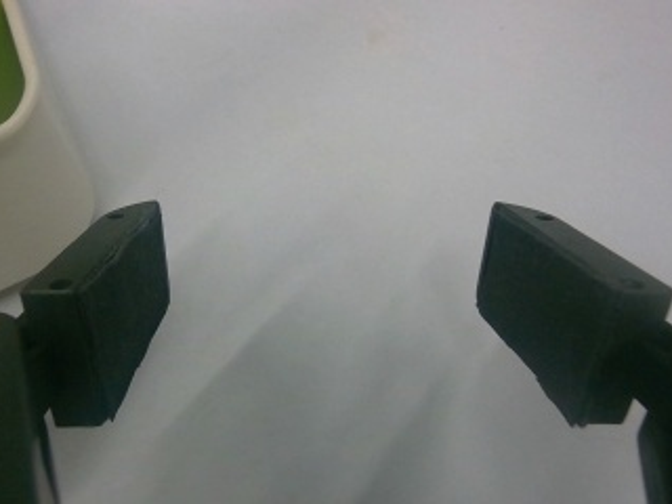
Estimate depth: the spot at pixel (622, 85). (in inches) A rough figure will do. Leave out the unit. 7
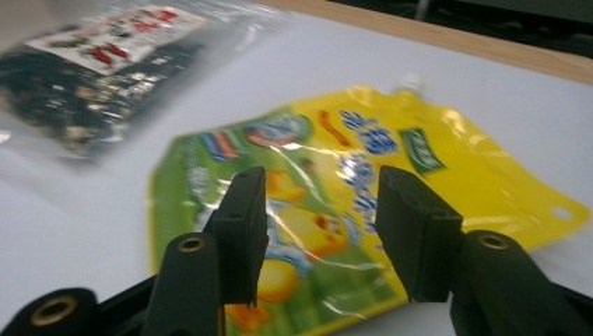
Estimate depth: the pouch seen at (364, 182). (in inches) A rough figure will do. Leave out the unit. 7
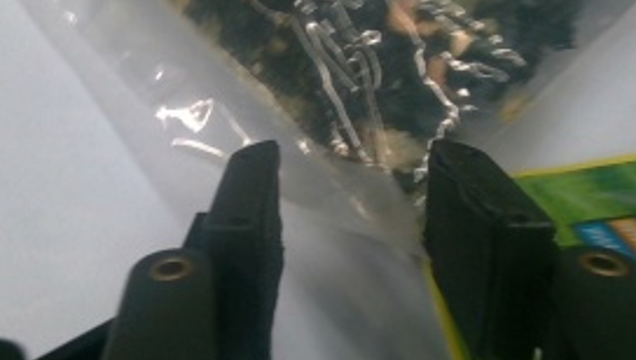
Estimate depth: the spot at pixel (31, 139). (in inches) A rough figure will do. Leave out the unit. 6
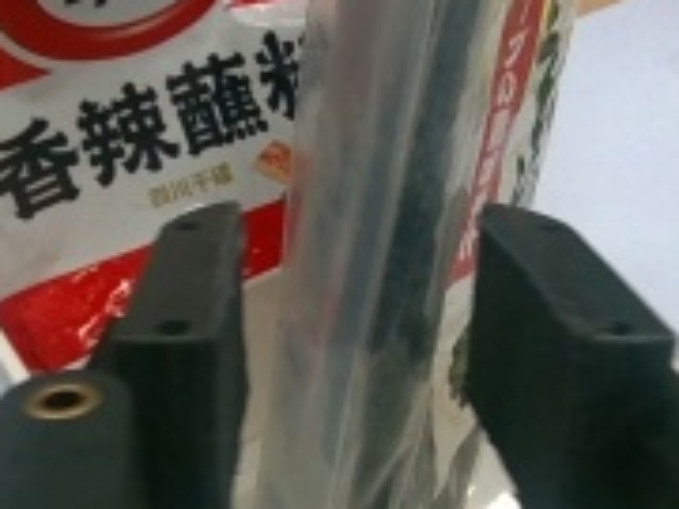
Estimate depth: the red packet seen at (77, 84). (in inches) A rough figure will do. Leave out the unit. 9
